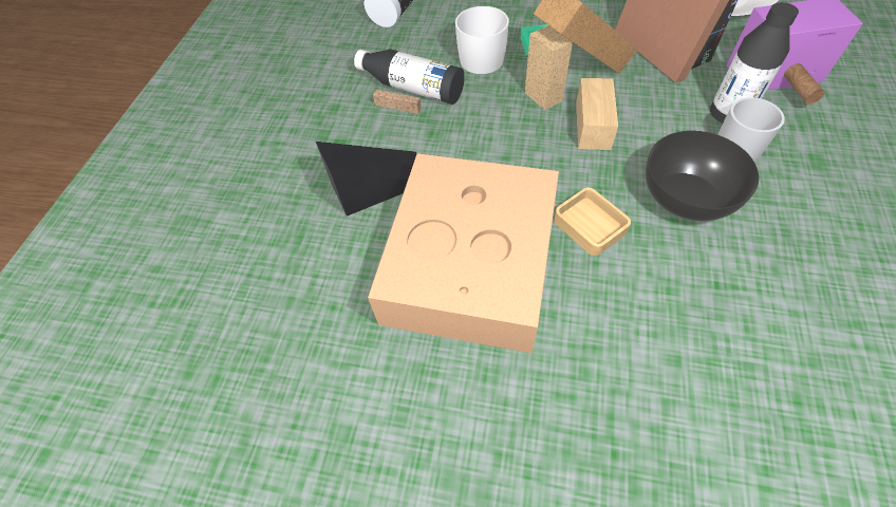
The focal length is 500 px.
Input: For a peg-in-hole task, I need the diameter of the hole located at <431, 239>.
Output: 2 inches
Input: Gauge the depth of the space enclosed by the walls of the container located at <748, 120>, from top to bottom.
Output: 2 inches
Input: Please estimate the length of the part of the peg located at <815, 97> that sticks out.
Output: 2 inches
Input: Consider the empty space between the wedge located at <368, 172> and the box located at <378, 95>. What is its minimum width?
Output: 3 inches
